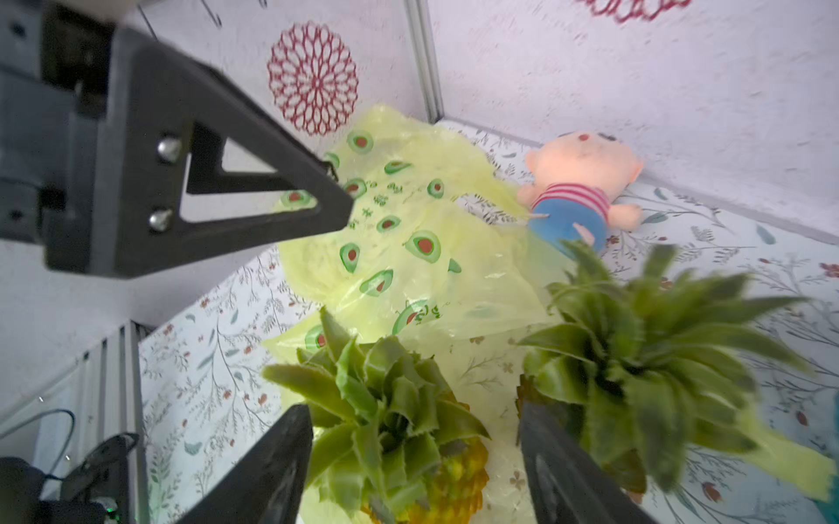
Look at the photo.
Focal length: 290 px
Prompt: If the image were flipped vertically, which would be further left, the pineapple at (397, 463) or the plush toy?
Response: The pineapple.

Prompt: If the pineapple were pushed sideways until it fit snugly against the plush toy, which way would it travel in the photo, right or left?
Response: Right.

Prompt: With y pointing up, when moving the mouse from the plush toy to the pineapple, is the vertical offset positive or negative?
Response: Negative.

Prompt: If the image is read out row by row starting from the top, is the pineapple reached before the plush toy?
Response: No.

